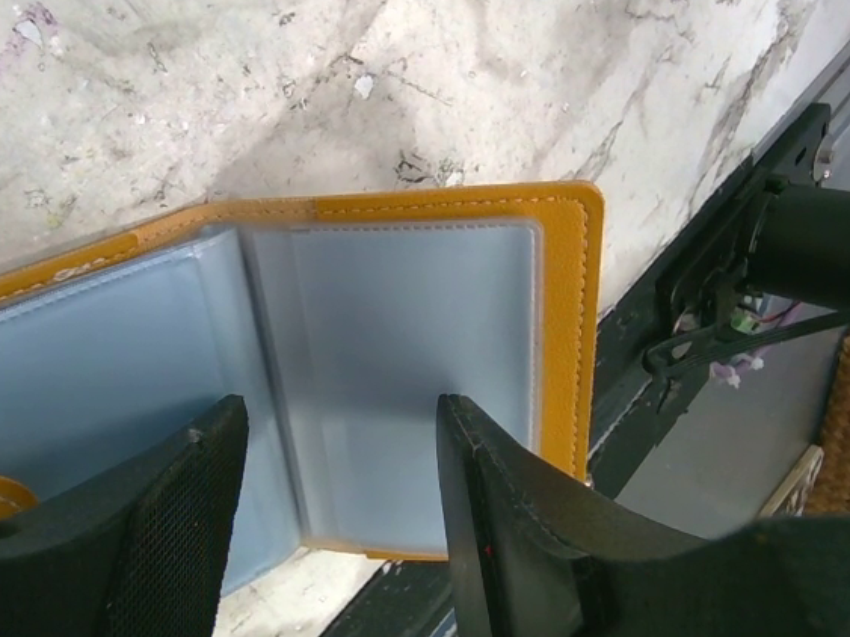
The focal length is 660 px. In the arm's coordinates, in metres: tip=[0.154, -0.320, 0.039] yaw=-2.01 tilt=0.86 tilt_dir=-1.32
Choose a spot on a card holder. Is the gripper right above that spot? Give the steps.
Card holder: at (391, 364)
Spot straight below the gripper: (324, 398)
Error right in the image ≈ 0.010 m
Error up in the image ≈ 0.009 m
Image right, in the arm's axes = (cos(yaw), sin(yaw)) = (cos(-2.01), sin(-2.01)) = (-0.425, -0.905)
Image up, in the arm's axes = (-sin(yaw), cos(yaw)) = (0.905, -0.425)
Move = error right * image right + error up * image up = 0.010 * (-0.425, -0.905) + 0.009 * (0.905, -0.425) = (0.004, -0.013) m
Target = tip + move = (0.154, -0.320) + (0.004, -0.013) = (0.158, -0.333) m
Distance to move = sqrt(0.004^2 + (-0.013)^2) = 0.014 m
Lined up (within 0.02 m)? 0.014 < 0.02, so yes
